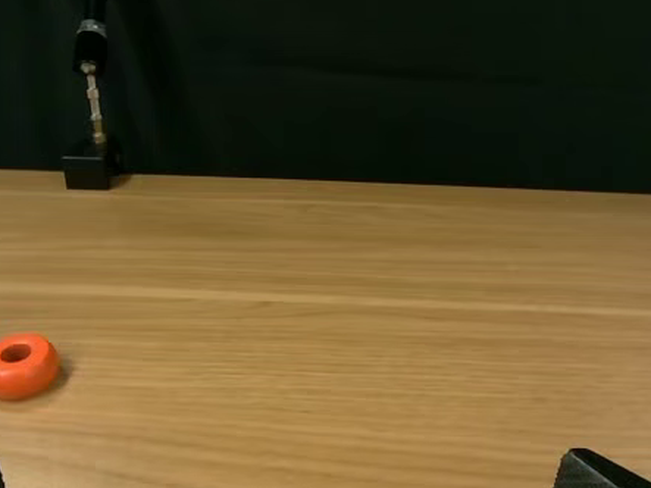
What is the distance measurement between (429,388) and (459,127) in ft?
1.408

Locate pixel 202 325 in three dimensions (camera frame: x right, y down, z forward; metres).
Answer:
(-0.084, 0.055, 0.380)

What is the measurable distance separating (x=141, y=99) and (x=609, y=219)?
0.533 meters

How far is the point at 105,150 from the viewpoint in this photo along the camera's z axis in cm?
57.9

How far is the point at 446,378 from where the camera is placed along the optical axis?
350 mm

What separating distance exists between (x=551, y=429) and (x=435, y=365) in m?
0.074

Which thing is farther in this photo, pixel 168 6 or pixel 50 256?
pixel 168 6

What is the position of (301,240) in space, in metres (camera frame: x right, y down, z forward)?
(-0.021, -0.003, 0.496)

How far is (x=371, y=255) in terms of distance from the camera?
0.482 meters

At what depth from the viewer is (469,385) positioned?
13.62 inches

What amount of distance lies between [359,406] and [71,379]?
170 millimetres

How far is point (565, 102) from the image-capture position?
67.9cm

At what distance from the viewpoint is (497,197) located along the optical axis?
0.605 metres

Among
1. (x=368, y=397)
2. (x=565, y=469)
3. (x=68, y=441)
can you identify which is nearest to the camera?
(x=565, y=469)

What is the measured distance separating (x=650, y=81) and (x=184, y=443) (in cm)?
63.8

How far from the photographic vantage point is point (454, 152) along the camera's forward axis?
0.709 meters

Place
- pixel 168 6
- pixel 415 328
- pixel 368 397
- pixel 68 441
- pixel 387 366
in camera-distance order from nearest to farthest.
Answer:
1. pixel 68 441
2. pixel 368 397
3. pixel 387 366
4. pixel 415 328
5. pixel 168 6

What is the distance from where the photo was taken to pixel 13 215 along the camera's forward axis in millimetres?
509

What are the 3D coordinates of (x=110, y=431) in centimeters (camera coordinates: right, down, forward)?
(-11.5, 10.1, 29.2)

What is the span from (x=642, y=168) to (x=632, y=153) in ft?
0.078

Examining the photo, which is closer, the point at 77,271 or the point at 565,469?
the point at 565,469

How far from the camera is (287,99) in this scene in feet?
2.251
